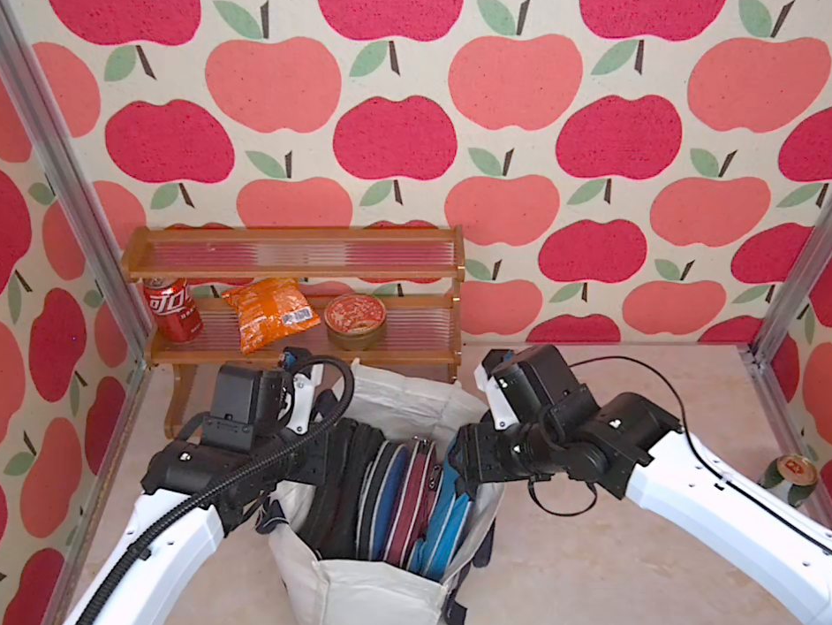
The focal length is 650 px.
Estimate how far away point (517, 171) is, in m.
1.012
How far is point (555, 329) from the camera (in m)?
1.248
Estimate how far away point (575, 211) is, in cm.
106.6
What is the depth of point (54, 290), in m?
0.976
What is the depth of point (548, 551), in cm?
97.0
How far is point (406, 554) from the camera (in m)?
0.792
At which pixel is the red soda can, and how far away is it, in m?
(172, 308), 0.963 m
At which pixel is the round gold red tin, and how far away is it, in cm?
(351, 321), 100.5 cm
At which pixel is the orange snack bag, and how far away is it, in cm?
(269, 310), 101.2 cm
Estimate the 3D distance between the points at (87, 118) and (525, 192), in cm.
66.1
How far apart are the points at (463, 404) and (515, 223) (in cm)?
39.5
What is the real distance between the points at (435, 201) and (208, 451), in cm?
64.7
